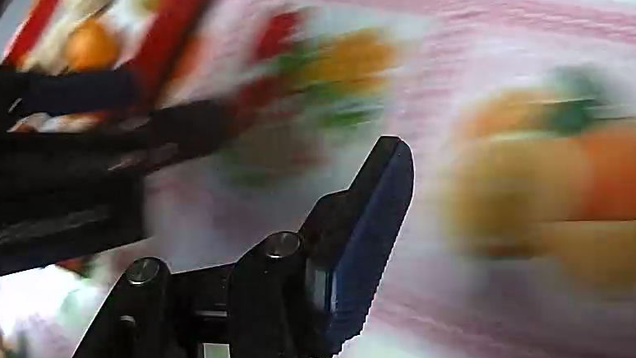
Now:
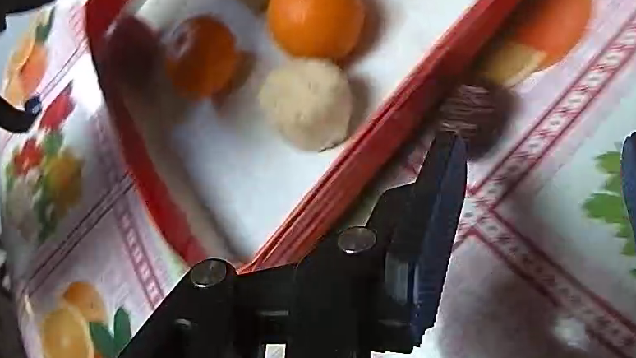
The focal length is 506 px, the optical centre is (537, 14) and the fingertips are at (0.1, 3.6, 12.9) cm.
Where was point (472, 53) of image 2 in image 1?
[147, 95]
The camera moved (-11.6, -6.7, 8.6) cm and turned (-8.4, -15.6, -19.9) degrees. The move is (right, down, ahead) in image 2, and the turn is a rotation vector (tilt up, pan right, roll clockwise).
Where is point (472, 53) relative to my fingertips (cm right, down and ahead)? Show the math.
Same point in image 1: (147, 95)
Lens distortion: too large to triangulate
Depth by eye ~ 15.6 cm
Right of the camera = (x - centre x) * depth / focal length = (472 - 537) * 15.6 / 506 = -2.0 cm
Down from the camera = (y - centre y) * depth / focal length = (53 - 14) * 15.6 / 506 = 1.2 cm
Offset = (right, down, depth) - fingertips = (-2.0, 1.2, 15.6) - (0.1, 3.6, 12.9) = (-2.1, -2.4, 2.7) cm
Between the fingers? no
